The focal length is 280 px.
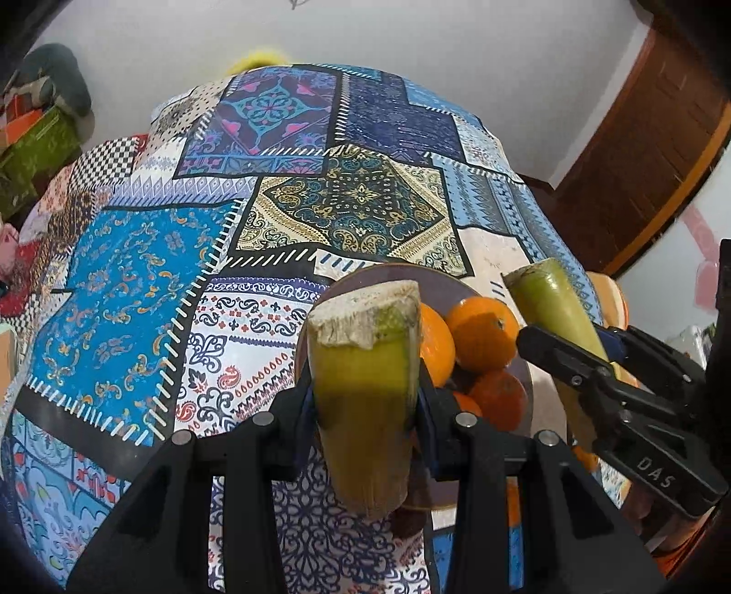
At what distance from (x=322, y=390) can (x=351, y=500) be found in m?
0.057

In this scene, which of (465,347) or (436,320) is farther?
(465,347)

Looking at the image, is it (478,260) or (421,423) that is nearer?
(421,423)

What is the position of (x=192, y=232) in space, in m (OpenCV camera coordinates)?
(-0.183, -0.065, 0.249)

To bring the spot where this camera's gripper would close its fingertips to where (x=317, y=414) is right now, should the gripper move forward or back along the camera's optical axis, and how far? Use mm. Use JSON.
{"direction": "back", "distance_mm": 38}

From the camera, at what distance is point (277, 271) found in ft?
0.711

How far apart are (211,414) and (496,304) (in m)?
0.221

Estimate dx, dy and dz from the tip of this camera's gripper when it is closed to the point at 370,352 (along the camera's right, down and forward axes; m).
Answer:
(0.001, -0.018, -0.052)

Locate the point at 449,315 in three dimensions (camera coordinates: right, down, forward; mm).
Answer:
(64, 16, 211)

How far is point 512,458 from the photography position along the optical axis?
6.0 cm

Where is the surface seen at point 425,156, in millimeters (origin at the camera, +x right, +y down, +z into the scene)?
(85, -198, 364)

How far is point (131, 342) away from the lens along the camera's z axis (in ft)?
0.507

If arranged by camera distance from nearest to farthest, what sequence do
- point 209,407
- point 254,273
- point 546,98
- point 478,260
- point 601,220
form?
point 209,407 < point 254,273 < point 478,260 < point 546,98 < point 601,220

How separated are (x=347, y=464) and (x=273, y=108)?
43.9 cm

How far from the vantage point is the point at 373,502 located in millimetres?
93

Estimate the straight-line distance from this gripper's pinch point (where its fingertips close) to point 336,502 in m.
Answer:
0.093

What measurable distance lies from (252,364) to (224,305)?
0.159 ft

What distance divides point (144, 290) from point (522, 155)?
83.10 inches

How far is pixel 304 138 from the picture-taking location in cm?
32.8

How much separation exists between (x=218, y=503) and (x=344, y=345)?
0.145 metres

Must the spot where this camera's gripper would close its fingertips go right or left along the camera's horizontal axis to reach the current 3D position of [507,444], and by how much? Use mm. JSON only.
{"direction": "right", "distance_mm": 41}

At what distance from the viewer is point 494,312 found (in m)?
0.197

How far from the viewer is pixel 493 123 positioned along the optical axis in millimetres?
1313

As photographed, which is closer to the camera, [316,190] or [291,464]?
[291,464]

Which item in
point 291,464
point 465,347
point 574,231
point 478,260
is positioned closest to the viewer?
point 291,464

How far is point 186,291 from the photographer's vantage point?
0.193 m

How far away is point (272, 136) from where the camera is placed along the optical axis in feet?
1.058
